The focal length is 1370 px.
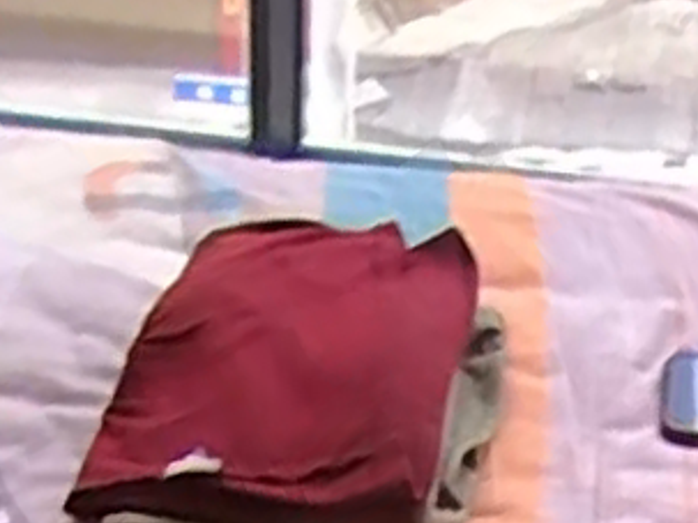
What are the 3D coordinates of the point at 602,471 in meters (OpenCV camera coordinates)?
(0.138, 0.114, 0.743)

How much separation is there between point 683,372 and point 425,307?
167 millimetres

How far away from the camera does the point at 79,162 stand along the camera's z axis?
1.037 meters

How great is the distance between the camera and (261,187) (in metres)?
0.998

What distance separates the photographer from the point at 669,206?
99.1 centimetres

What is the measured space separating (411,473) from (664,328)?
26.8cm

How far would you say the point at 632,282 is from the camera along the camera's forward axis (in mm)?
908

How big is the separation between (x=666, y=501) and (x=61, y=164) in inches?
20.70

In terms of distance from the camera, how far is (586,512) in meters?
0.714

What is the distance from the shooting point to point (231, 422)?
69.2 centimetres

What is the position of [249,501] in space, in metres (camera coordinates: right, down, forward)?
(-0.047, 0.115, 0.662)

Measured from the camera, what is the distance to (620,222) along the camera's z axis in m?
0.974

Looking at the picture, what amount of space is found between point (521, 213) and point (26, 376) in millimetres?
368

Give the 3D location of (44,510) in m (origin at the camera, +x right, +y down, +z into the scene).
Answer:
(-0.157, 0.128, 0.717)

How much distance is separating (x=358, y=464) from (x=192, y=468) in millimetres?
80

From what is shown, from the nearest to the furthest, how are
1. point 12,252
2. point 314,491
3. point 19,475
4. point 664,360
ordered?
point 314,491 → point 19,475 → point 664,360 → point 12,252

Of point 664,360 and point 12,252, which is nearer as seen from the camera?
point 664,360

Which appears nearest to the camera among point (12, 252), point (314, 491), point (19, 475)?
point (314, 491)

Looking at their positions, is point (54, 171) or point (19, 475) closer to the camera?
point (19, 475)

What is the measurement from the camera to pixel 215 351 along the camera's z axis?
74.8 centimetres

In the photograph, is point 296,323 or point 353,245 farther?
point 353,245

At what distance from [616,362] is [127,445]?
0.971ft

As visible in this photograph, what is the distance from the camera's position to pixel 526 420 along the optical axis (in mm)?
771
